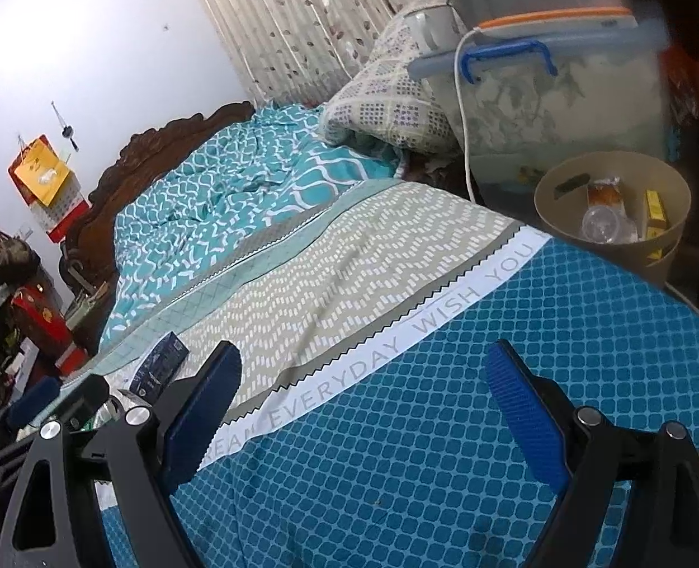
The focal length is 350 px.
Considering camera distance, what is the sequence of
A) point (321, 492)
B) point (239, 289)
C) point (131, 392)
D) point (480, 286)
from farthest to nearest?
point (239, 289), point (131, 392), point (480, 286), point (321, 492)

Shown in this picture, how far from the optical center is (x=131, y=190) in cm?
186.6

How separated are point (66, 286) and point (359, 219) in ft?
7.565

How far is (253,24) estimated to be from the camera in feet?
5.365

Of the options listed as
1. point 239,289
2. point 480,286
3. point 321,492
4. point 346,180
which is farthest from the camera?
point 346,180

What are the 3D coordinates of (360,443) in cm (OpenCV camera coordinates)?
(0.8, 12.2, 24.4)

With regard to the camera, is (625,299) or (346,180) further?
(346,180)

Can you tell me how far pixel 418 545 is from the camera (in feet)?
0.539

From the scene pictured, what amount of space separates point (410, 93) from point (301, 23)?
4.102 feet

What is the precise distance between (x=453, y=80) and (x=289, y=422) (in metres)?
0.558

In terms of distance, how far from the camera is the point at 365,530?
7.37 inches

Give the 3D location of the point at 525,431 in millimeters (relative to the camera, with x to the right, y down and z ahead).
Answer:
(47, 41, 80)

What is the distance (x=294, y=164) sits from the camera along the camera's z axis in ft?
3.376

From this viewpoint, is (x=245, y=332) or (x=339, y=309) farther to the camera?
(x=245, y=332)

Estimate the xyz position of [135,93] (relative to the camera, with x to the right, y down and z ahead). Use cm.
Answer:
(-147.1, -124.5, 174.4)

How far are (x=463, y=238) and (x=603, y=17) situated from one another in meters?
0.370

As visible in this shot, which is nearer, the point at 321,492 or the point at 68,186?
the point at 321,492

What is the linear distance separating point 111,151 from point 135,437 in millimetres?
2458

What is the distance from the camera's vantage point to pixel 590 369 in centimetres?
19.2

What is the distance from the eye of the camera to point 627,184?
0.360m

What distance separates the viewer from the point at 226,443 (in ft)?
0.984

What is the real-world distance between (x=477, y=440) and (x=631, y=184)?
42.5 centimetres

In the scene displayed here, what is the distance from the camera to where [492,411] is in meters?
0.213
